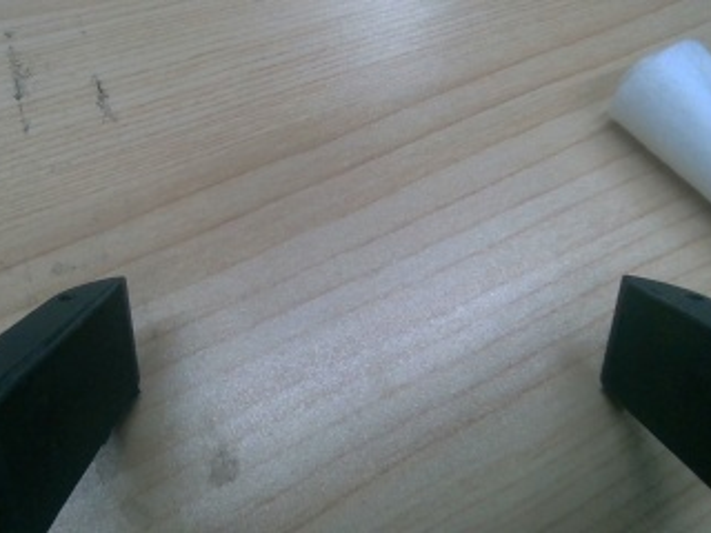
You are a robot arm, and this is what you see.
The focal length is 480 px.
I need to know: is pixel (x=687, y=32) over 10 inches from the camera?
no
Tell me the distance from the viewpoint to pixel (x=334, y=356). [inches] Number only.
4.0
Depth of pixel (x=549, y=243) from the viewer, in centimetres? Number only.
11.8
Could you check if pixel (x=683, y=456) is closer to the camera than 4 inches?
yes
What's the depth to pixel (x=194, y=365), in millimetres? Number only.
99
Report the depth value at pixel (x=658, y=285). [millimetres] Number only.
84
